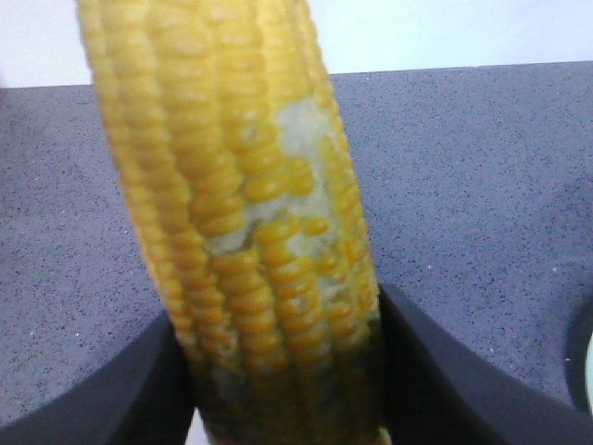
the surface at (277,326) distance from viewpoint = 0.084 metres
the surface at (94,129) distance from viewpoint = 0.529 metres
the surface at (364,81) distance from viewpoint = 0.545 metres
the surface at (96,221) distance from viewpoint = 0.461 metres
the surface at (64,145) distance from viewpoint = 0.517 metres
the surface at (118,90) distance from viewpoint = 0.074 metres
